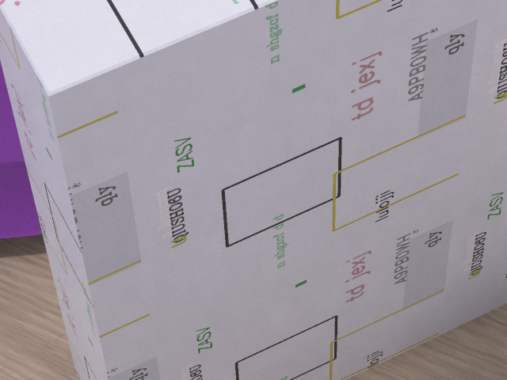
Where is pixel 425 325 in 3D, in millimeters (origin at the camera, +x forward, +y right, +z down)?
(838, 78, 62)

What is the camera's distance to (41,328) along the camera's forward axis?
864 mm

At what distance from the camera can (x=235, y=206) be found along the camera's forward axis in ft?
2.209

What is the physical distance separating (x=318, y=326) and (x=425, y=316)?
66 mm

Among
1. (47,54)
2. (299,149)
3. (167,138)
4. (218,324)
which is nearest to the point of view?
(47,54)

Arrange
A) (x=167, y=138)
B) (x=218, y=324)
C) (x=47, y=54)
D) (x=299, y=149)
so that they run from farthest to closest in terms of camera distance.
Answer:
(x=218, y=324) > (x=299, y=149) > (x=167, y=138) > (x=47, y=54)

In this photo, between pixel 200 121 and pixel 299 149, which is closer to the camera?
pixel 200 121

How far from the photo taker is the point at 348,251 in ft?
2.443

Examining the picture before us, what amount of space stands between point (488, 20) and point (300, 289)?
6.02 inches

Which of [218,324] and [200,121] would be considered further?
[218,324]

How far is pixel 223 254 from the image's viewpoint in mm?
697

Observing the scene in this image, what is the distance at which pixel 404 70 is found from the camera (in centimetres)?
65.5

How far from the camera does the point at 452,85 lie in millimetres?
680

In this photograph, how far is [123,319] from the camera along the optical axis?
700 mm

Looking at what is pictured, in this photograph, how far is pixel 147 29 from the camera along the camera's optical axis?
0.579 m

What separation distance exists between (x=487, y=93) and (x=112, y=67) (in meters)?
0.182

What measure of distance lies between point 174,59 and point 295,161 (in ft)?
0.324

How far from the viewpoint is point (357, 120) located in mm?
667

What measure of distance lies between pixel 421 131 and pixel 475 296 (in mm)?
165

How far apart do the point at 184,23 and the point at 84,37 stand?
0.032m

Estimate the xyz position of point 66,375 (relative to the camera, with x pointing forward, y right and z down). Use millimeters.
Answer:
(850, -86, 86)

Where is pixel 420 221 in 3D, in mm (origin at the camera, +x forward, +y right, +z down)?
(754, 68, 13)
